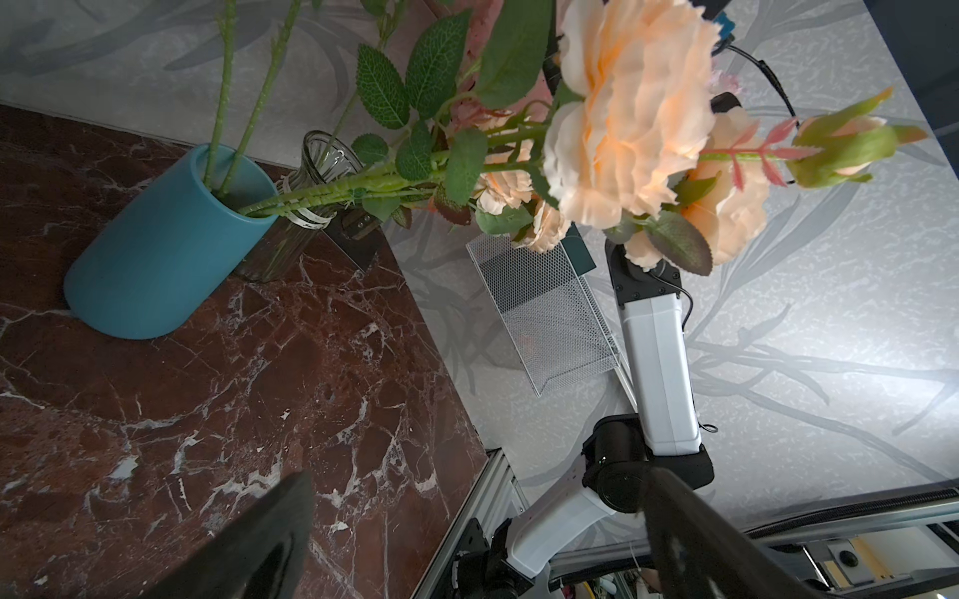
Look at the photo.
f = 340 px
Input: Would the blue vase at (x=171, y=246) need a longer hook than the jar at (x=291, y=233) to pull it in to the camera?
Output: No.
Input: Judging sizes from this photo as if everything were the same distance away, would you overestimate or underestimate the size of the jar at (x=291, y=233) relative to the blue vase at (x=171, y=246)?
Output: Underestimate.
